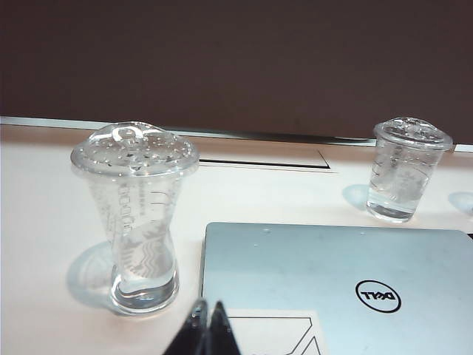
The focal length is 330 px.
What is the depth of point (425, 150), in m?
0.421
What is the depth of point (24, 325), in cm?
27.9
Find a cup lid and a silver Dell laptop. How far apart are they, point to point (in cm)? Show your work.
Cup lid: at (123, 148), depth ~ 25.1 cm
Silver Dell laptop: at (388, 290), depth ~ 32.3 cm
Gap in the image plane ~ 26.3 cm
Depth gap = 32.3 - 25.1 = 7.2 cm
Distance = sqrt(gap in the image plane**2 + depth gap**2) = sqrt(26.3**2 + 7.2**2) = 27.3 cm
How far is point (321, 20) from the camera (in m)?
0.632
